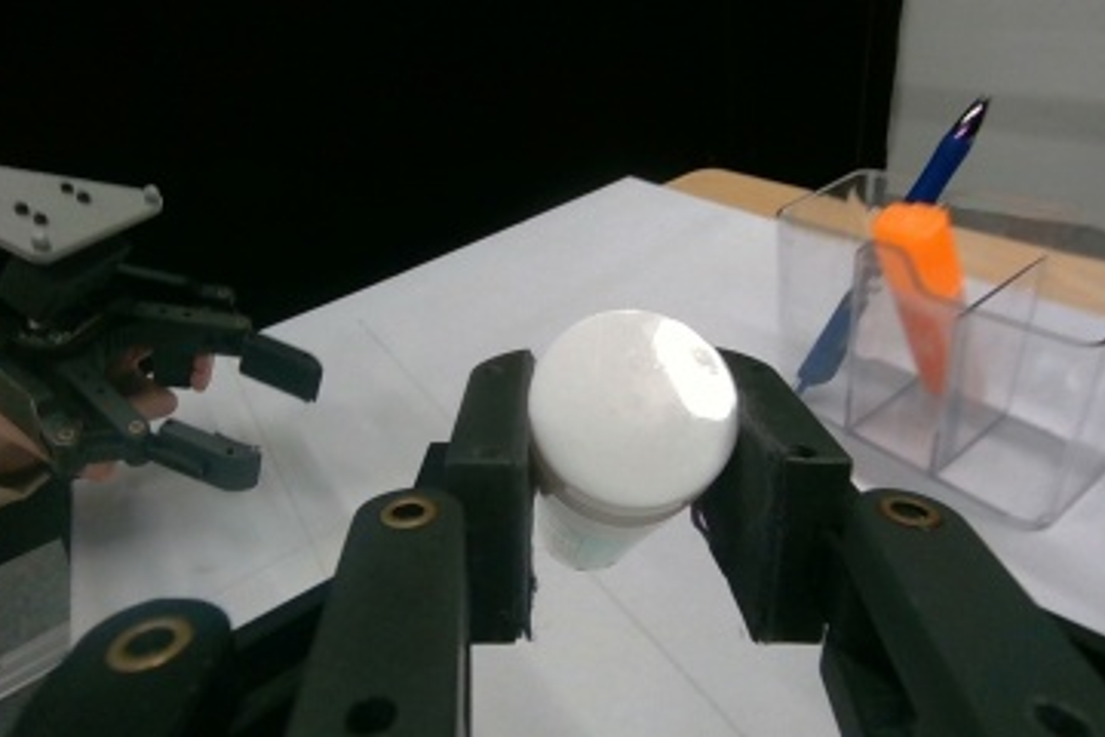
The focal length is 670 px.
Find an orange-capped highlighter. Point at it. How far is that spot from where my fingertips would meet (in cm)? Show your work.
Where the fingertips would meet: at (610, 406), depth ~ 11.2 cm
Orange-capped highlighter: at (913, 222), depth ~ 24.3 cm
Forward = object depth - fingertip depth = 24.3 - 11.2 = 13.1 cm
Right of the fingertips ~ 12.1 cm
Down from the fingertips ~ -5.9 cm
Total distance = sqrt(forward**2 + right**2 + down**2) = sqrt(13.1**2 + 12.1**2 + (-5.9)**2) = 18.8 cm
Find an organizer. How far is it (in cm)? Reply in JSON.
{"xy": [1008, 434], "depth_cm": 24.0}
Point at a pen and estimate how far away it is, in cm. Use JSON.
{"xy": [824, 360], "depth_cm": 30.4}
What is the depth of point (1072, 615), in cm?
22.2
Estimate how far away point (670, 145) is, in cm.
132.3
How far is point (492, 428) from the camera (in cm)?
8.0
